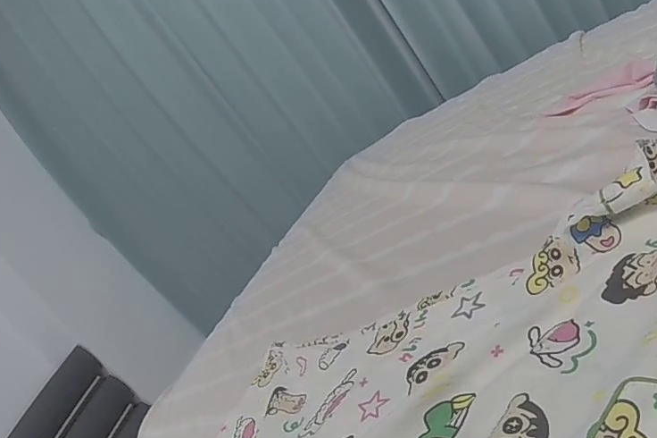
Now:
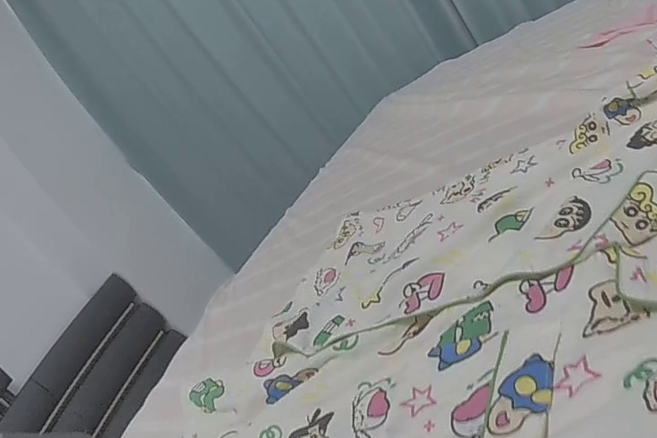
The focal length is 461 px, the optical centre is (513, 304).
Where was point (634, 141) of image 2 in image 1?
[611, 287]
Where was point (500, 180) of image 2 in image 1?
[438, 327]
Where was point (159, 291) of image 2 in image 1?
[126, 364]
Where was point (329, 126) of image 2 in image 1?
[293, 188]
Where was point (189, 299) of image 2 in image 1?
[159, 372]
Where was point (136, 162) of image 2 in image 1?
[98, 226]
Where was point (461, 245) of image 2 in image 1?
out of view
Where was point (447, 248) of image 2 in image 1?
out of view
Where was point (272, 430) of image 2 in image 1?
out of view
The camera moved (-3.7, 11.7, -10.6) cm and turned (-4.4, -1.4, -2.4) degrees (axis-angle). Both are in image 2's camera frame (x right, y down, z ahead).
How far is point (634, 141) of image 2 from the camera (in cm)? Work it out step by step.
Match in image 1: (611, 287)
Lens distortion: too large to triangulate
Depth by eye ≈ 39.3 cm
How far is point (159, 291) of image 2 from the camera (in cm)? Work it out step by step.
Match in image 1: (126, 364)
Lens distortion: too large to triangulate
Depth by eye ≈ 181.5 cm
